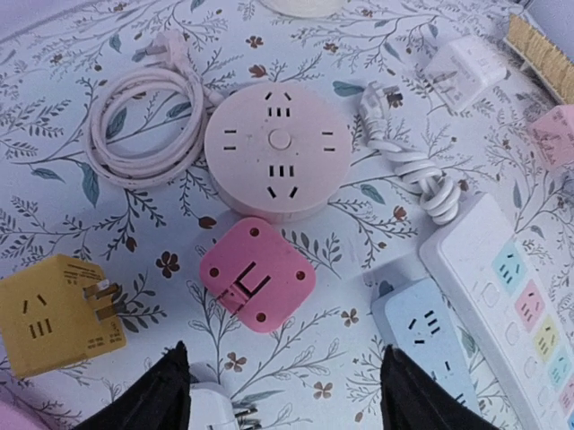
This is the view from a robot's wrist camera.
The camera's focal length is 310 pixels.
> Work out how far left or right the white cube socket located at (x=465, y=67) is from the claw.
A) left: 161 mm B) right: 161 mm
B) right: 161 mm
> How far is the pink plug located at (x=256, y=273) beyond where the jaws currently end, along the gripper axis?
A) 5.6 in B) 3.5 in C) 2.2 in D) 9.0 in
B) 3.5 in
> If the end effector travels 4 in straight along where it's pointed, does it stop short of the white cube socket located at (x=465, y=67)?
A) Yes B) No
A) Yes
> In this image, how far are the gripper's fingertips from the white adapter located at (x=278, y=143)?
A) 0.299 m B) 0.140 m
B) 0.140 m
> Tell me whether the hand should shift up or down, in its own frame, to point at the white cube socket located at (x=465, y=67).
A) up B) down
A) up
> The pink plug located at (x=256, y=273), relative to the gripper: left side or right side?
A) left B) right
A) left
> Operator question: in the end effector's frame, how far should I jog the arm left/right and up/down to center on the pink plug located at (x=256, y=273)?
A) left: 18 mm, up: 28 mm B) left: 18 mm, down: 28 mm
B) left: 18 mm, down: 28 mm
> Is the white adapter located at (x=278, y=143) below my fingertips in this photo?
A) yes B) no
B) no
